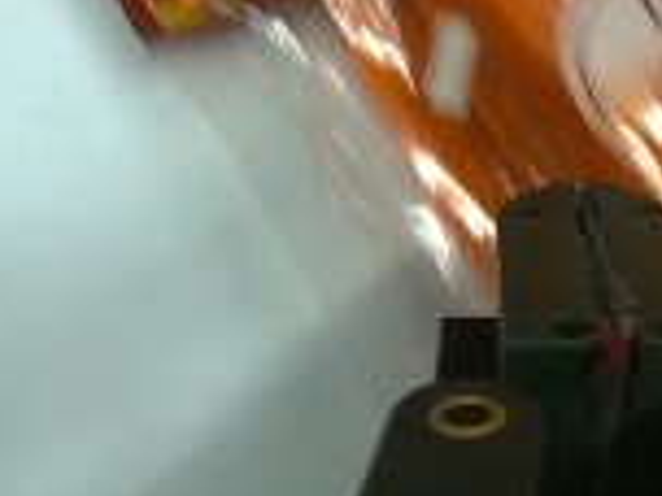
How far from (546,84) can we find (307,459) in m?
0.053

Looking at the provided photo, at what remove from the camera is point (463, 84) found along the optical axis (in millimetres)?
101

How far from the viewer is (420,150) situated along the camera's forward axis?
0.105m

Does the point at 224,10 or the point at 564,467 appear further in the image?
the point at 224,10

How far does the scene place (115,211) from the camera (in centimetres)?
13.0

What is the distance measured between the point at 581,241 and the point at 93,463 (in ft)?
0.216

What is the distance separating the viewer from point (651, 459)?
73 millimetres

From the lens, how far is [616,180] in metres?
0.093

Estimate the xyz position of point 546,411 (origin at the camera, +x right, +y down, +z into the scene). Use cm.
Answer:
(1.8, 1.3, 7.6)

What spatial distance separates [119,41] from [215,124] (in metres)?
0.020

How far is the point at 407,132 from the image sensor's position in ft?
0.355

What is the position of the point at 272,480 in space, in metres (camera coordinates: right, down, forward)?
(-0.006, 0.028, 0.115)

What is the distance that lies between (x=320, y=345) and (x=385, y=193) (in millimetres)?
21

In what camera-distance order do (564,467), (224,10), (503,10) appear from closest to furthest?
(564,467) → (503,10) → (224,10)

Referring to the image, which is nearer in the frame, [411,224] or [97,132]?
[411,224]

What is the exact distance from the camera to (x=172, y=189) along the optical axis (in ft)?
0.427

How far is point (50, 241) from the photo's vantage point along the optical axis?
5.07 inches

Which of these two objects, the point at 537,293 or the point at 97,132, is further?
the point at 97,132

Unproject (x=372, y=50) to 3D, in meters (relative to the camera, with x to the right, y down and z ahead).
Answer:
(0.005, -0.023, 0.109)

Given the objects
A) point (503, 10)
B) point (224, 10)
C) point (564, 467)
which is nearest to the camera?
point (564, 467)

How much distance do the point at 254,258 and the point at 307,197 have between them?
0.035ft

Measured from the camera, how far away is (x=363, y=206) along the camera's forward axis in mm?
123

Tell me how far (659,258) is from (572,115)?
0.021 m
